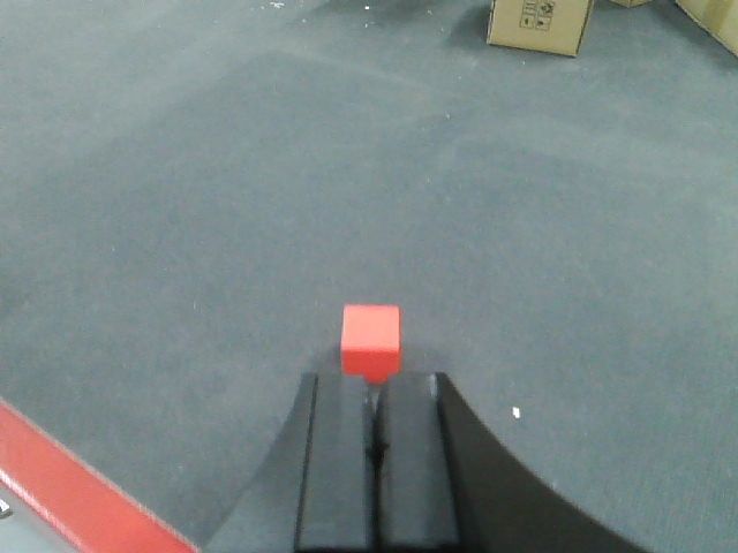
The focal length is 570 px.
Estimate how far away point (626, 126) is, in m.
0.599
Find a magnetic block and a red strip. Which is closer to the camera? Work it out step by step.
Magnetic block: at (369, 341), depth ≈ 34.7 cm
Red strip: at (69, 497), depth ≈ 30.9 cm
Compare the depths: 30.9 < 34.7
Closer to the camera: red strip
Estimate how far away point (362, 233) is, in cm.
47.8
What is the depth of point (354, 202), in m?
0.508
